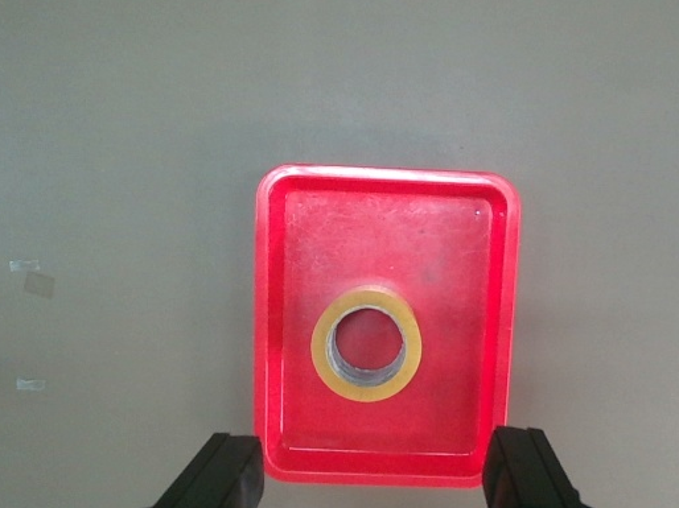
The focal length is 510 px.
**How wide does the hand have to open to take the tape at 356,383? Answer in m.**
A gripper closing on the tape at 356,383 needs an opening of about 0.107 m.

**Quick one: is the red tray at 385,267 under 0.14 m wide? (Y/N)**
N

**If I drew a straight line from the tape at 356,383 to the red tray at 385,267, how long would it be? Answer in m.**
The direct distance between the tape at 356,383 and the red tray at 385,267 works out to 0.125 m.

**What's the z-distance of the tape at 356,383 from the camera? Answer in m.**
The distance from the camera to the tape at 356,383 is 0.515 m.

